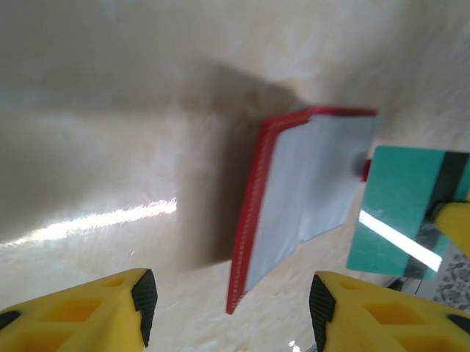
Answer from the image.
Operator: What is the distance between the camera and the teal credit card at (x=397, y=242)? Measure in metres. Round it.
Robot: 0.18 metres
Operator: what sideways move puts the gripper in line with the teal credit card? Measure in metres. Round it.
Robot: Right: 0.10 metres
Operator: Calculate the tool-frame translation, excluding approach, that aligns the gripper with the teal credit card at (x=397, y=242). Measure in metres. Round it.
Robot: Right: 0.10 metres, then down: 0.04 metres
